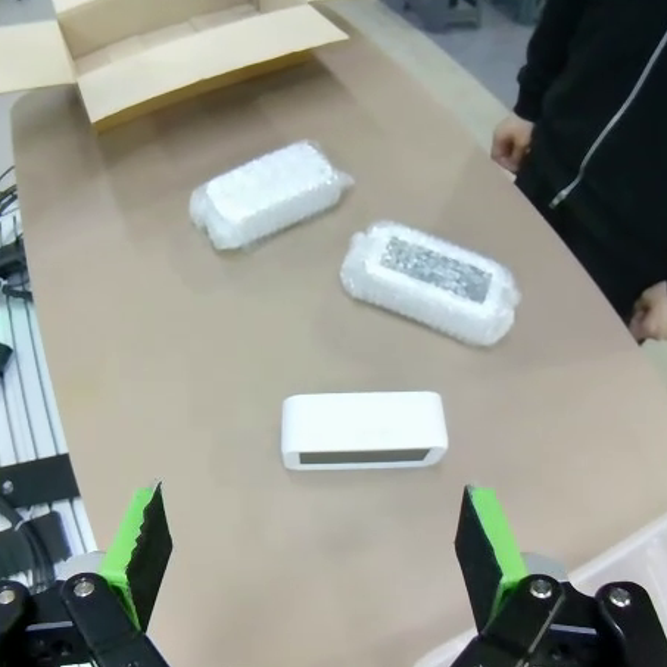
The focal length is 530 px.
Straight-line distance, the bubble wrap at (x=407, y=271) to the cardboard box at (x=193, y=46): 414 millimetres.
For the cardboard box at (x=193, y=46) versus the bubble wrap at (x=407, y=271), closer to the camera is the bubble wrap.
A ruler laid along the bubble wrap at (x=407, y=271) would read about 174 millimetres.
